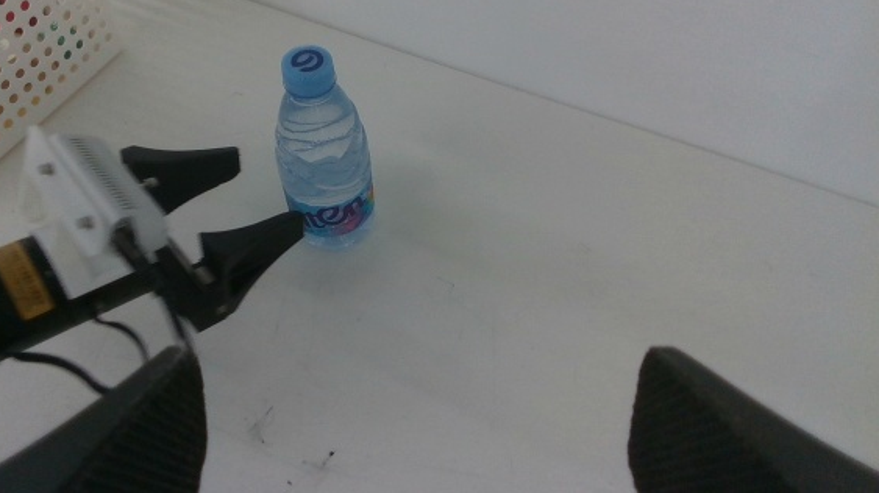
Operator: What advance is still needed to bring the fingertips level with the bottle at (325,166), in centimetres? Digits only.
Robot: 35.1
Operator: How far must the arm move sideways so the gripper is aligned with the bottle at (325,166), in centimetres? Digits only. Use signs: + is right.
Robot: -4.2
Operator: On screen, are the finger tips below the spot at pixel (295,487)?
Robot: no
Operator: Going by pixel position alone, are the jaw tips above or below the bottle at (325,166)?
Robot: below
